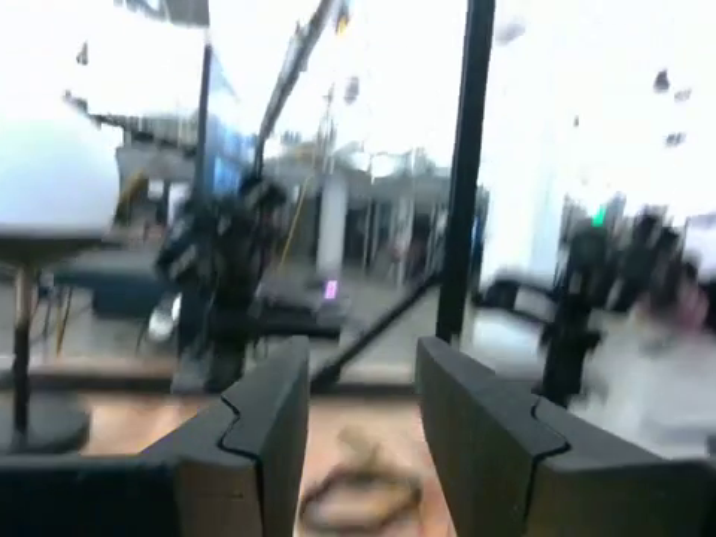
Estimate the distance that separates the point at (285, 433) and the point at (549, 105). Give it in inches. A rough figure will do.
Straight line: 166 inches.
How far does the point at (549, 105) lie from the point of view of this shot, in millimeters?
3812 millimeters.
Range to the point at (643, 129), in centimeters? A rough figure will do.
It's roughly 376 centimeters from the lens.
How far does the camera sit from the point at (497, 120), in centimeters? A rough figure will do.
Looks like 384 centimeters.
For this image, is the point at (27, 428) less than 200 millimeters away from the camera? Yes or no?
no
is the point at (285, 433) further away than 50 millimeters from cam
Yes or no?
yes
